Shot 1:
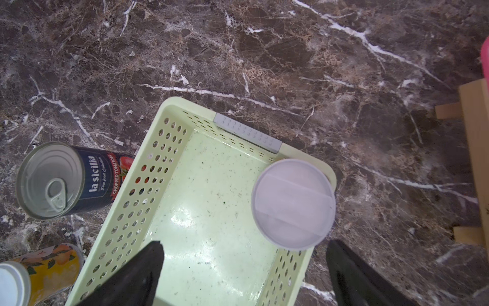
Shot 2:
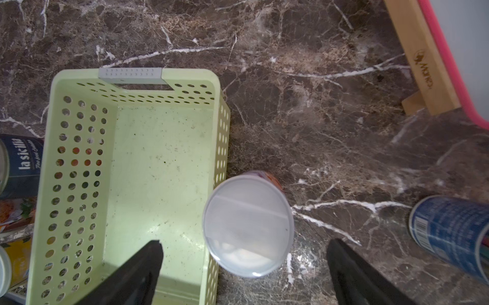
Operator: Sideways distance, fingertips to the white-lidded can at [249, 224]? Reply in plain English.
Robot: Centering the tool tip on the white-lidded can at [249, 224] calls for a sideways translation of 0.4 cm right.
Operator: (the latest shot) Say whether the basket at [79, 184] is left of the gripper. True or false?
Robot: true
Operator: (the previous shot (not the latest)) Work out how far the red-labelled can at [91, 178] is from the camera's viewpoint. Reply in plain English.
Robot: Along the camera's viewing axis, the red-labelled can at [91, 178] is 18.2 cm out.
